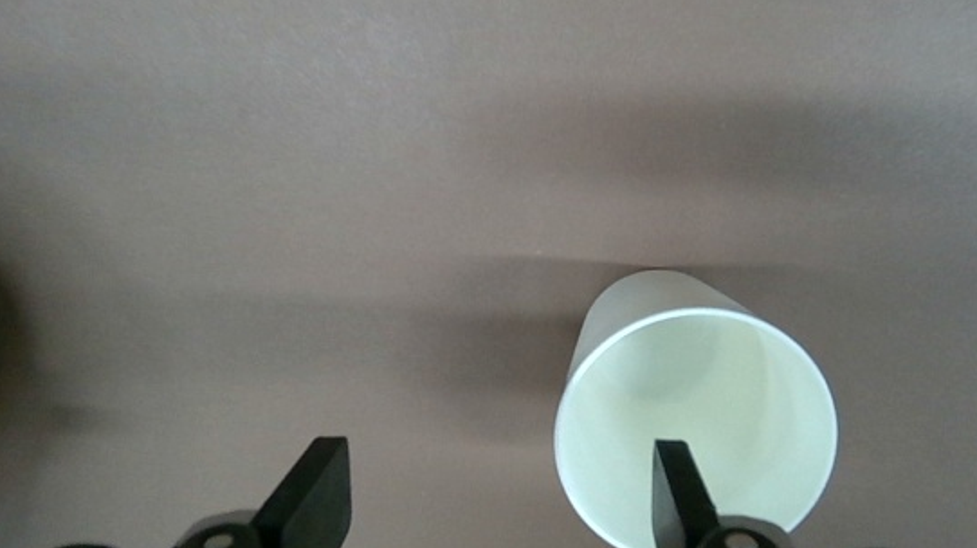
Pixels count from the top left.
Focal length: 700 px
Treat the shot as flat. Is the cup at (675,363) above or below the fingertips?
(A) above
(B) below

(A)

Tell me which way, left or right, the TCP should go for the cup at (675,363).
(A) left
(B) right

(B)

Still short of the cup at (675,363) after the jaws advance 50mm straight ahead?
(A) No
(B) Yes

(B)

